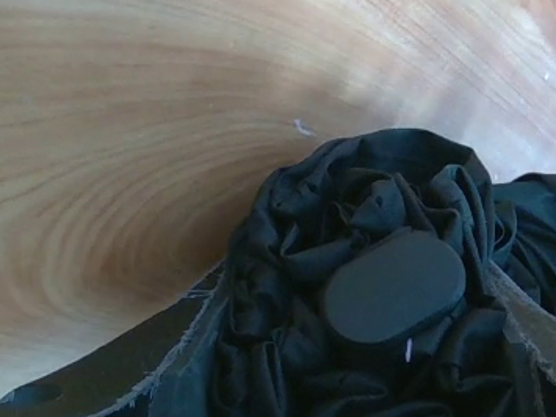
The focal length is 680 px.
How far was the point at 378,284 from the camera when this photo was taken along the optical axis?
11.0cm

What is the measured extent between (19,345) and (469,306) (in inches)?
3.01

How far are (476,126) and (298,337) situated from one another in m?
0.12

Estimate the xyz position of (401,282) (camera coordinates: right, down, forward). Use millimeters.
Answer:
(21, 12, 110)

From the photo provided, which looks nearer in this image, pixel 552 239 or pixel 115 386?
pixel 115 386

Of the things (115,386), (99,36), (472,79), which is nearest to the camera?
(115,386)

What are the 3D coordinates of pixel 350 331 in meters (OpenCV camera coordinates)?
(0.012, 0.019, 0.107)

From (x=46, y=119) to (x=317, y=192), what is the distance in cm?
5.0

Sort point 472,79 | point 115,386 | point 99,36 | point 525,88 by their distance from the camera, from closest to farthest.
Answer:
point 115,386 < point 99,36 < point 472,79 < point 525,88

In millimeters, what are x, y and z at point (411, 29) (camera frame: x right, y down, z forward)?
(32, -43, 159)

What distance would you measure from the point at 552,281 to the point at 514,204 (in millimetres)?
20

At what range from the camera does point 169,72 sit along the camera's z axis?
0.12m

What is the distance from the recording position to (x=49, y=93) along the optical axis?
0.10 m

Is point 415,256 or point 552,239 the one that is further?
point 552,239

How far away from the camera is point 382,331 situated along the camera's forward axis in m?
0.11

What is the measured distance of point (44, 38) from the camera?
0.324ft

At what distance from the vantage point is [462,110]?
0.20 m

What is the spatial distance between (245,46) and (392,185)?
0.122 feet

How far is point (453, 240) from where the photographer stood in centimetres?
11.7

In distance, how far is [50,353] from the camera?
127mm

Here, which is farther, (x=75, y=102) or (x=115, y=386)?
(x=75, y=102)

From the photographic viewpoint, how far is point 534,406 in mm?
79
